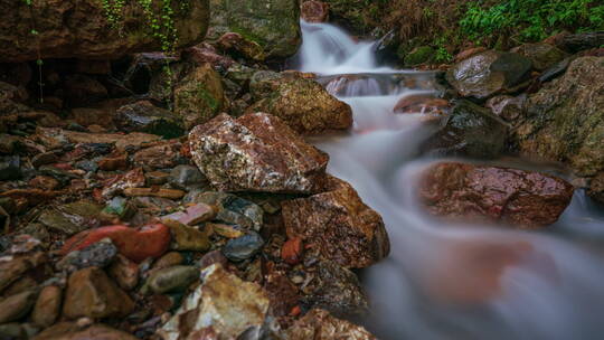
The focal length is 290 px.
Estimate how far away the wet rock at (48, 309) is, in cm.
126.3
